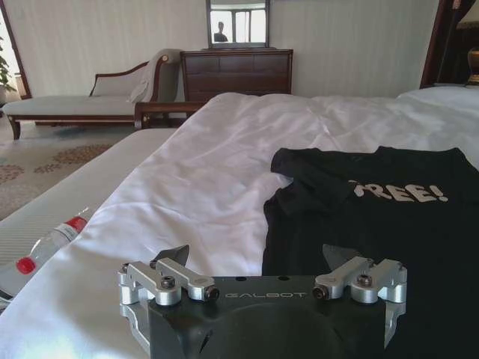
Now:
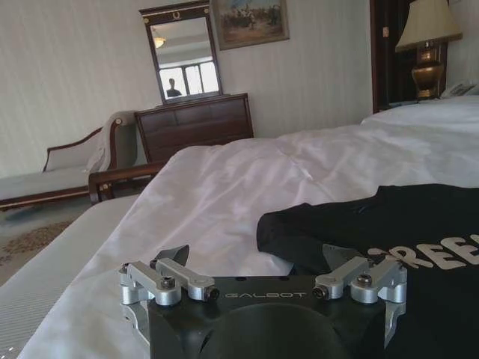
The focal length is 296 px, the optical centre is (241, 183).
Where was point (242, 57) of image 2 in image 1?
[296, 11]
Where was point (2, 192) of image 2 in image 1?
[54, 108]
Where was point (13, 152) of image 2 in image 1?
[65, 72]
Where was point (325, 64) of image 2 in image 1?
[380, 31]
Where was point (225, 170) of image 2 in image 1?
[257, 116]
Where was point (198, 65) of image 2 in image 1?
[249, 11]
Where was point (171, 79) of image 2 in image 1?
[220, 23]
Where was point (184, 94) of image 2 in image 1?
[230, 41]
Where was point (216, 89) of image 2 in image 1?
[263, 40]
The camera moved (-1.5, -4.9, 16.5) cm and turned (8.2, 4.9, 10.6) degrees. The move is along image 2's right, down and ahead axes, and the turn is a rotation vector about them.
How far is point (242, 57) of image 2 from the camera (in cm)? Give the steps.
Match in image 1: (296, 11)
Lens distortion: small
With the camera's turn undone = (296, 11) rotated by (-8.2, -4.9, -10.6) degrees = (241, 60)
Disparity in y = 60 − 57 = 3 px, too small to triangulate
Depth ≈ 334.1 cm
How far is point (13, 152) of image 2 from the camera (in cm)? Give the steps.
Match in image 1: (65, 72)
Lens distortion: small
With the camera's turn undone = (65, 72) rotated by (-8.2, -4.9, -10.6) degrees = (22, 150)
Disparity in x = 22 − 13 = 9 px, too small to triangulate
Depth ≈ 337.3 cm
